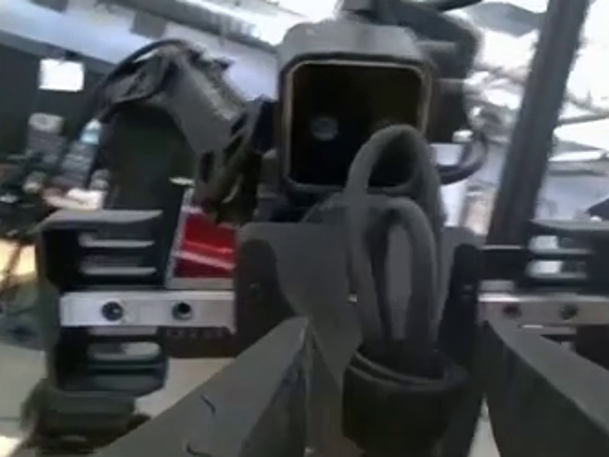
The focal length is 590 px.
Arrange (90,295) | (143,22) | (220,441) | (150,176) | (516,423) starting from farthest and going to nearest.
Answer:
(143,22) → (150,176) → (90,295) → (516,423) → (220,441)

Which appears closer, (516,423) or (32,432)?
(516,423)

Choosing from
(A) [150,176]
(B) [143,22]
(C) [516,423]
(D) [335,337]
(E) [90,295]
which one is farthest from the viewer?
(B) [143,22]

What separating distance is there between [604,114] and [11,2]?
4.552 m

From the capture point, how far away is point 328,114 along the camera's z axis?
18.4 cm

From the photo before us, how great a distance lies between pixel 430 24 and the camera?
236 millimetres

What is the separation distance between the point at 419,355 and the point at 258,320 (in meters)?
0.057

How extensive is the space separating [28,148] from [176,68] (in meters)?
4.371

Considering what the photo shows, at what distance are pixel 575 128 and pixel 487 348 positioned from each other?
197.78 inches

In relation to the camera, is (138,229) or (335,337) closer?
(335,337)

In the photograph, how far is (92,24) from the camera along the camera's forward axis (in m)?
4.685

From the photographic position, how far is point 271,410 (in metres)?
0.072

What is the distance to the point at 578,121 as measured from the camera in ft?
14.947

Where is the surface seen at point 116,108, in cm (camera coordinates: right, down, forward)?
(-15.3, -9.8, 49.9)

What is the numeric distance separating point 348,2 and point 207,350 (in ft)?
0.500

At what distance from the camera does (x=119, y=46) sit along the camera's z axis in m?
4.715

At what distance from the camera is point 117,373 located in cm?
19.1

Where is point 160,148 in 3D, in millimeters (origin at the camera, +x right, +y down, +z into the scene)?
(-124, -68, 524)

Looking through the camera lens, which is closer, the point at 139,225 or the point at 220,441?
the point at 220,441

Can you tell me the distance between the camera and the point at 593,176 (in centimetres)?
455.1

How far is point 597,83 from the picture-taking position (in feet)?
14.495

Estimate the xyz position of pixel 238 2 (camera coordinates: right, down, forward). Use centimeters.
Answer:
(-48.5, -169.1, 452.4)

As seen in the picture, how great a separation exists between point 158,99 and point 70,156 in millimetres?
4349
